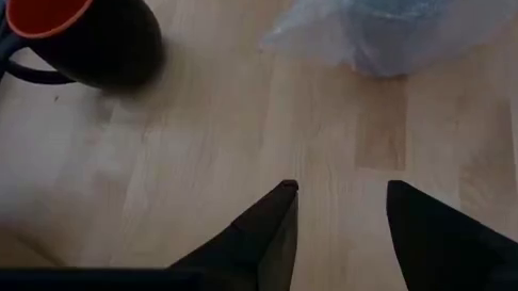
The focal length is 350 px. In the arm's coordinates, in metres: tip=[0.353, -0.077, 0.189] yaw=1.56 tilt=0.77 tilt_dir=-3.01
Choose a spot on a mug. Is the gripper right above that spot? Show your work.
Mug: at (76, 23)
Where the gripper would land: (355, 251)
Gap right in the image ~ -0.209 m
Gap up in the image ~ 0.167 m
Image right, in the arm's axes = (cos(yaw), sin(yaw)) = (cos(1.56), sin(1.56)) = (0.011, 1.000)
Image up, in the arm's axes = (-sin(yaw), cos(yaw)) = (-1.000, 0.011)
Move = gap right * image right + gap up * image up = -0.209 * (0.011, 1.000) + 0.167 * (-1.000, 0.011) = (-0.169, -0.207) m
New position = tip + move = (0.353, -0.077) + (-0.169, -0.207) = (0.184, -0.284) m
Length of the move = sqrt((-0.169)**2 + (-0.207)**2) = 0.267 m
Lined up (within 0.02 m)? 0.267 >= 0.02, so no
